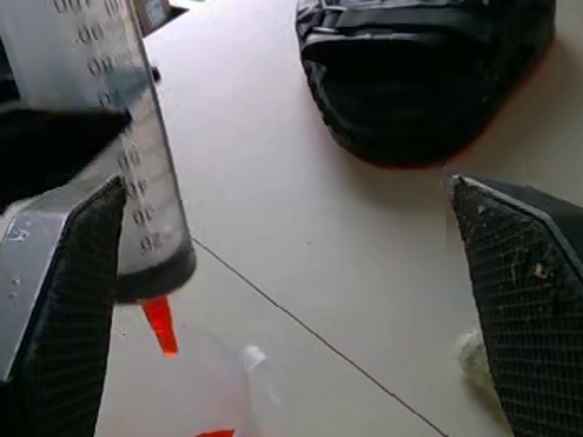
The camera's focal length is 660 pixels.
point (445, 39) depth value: 47 centimeters.
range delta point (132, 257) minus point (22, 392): 16 centimeters.
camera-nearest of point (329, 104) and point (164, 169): Point (164, 169).
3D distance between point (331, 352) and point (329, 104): 20 centimeters.
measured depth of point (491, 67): 48 centimeters.
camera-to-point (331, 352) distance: 38 centimeters.
